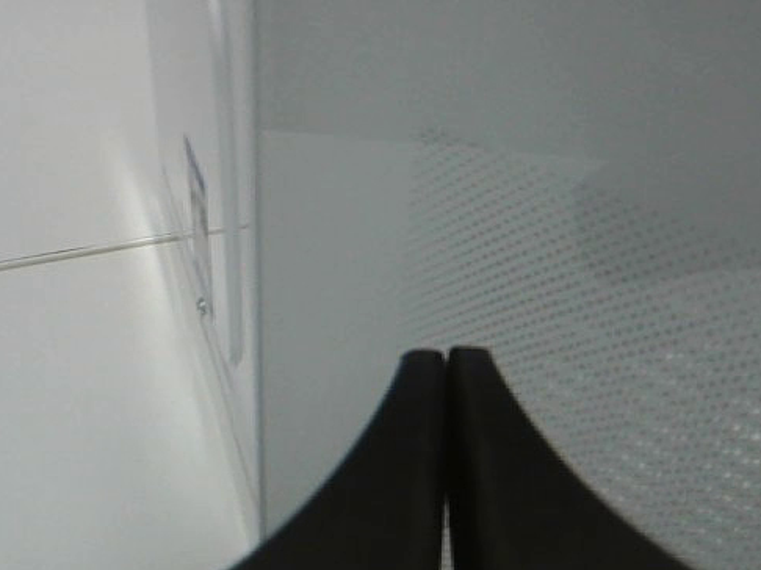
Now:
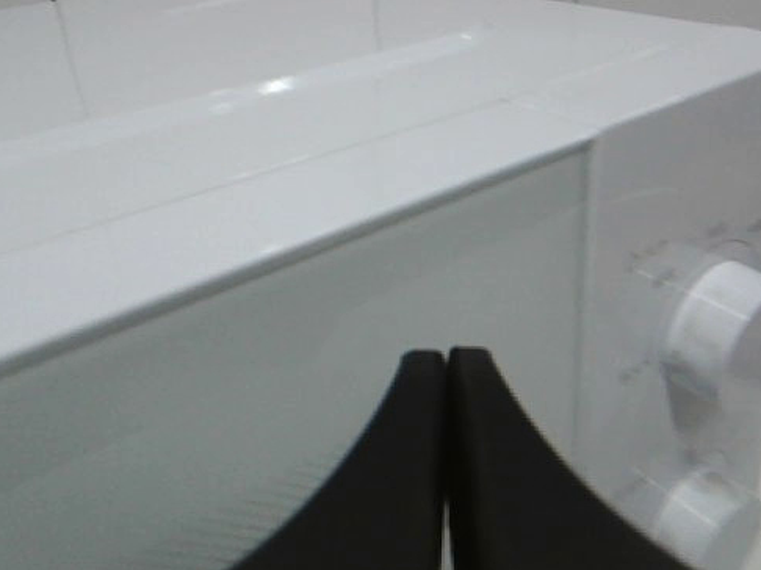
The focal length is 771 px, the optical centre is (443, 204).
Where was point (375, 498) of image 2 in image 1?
on the gripper
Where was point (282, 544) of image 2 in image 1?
on the gripper
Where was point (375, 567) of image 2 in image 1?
on the gripper
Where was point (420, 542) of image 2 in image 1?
on the gripper
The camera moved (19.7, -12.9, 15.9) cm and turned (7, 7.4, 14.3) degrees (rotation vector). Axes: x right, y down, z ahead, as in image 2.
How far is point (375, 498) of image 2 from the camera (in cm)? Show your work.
In image 1: it moves with the camera, so can't triangulate
Depth by eye ≈ 7.7 cm
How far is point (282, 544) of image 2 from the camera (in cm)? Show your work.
In image 1: it moves with the camera, so can't triangulate
Depth by eye ≈ 6.9 cm
